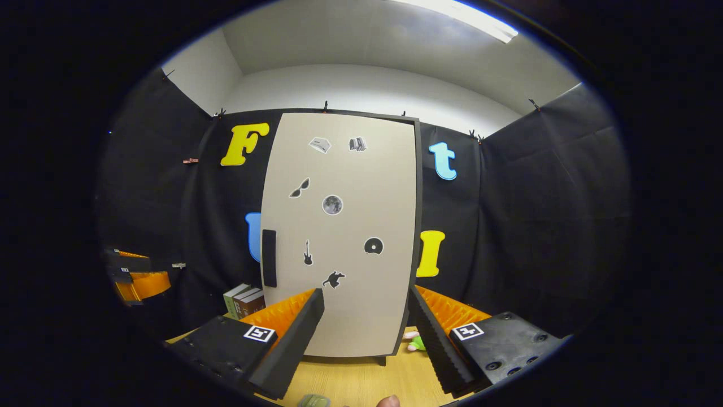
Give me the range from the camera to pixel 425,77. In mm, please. 1240mm
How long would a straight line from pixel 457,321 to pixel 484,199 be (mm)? 1007mm
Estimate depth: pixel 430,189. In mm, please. 956mm
